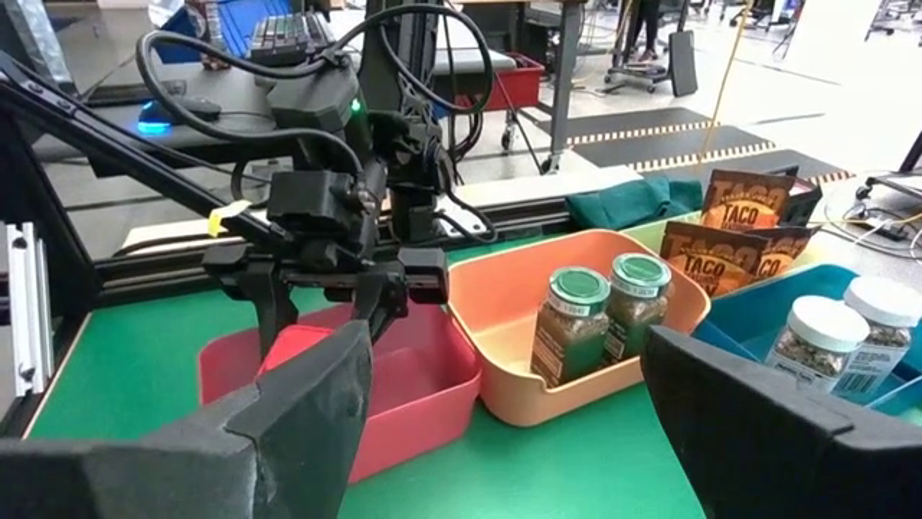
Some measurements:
Prompt: To move the blue tray @ <741, 326> toward the frame edge it is already nearest, should the wrist yaw right or left?
Response: left

Prompt: Going left to right through the image, is the green-lidded jar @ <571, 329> the first of the green-lidded jar and the orange-brown sachet @ <715, 254> you would count?
Response: yes

Prompt: Knock the green-lidded jar into the orange-brown sachet @ <715, 254>: which way does the orange-brown sachet @ <715, 254> go on camera, left or right?
Response: right

Prompt: Once the photo is flipped left to right, which side of the frame holds the blue tray @ <741, 326>, left or right?
Response: left

